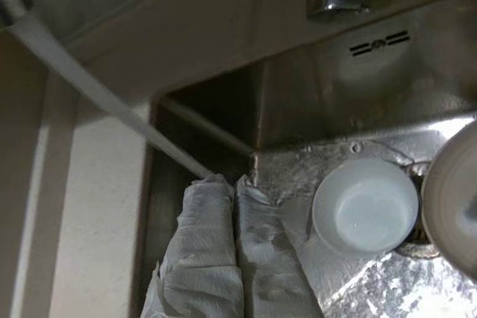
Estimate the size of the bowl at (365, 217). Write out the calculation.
Physical size ≈ 11.4 cm
Opposite edges: (361, 157), (368, 255)
Apparent size = √((368 - 361)² + (255 - 157)²) = 98 px
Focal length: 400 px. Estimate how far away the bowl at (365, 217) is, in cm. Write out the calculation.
Distance = focal length × physical size / apparent size = 400 × 11.4 / 98 = 46.5 cm
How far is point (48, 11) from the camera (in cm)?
49.7
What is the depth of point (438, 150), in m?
0.42
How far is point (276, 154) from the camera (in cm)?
55.9
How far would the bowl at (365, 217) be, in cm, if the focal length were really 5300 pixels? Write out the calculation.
Distance = focal length × physical size / apparent size = 5300 × 11.4 / 98 = 616.5 cm
